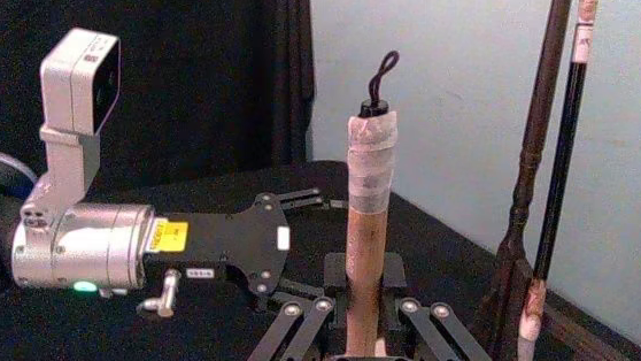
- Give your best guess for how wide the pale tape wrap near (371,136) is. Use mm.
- roughly 13 mm
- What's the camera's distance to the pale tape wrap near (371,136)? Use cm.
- roughly 11.7 cm
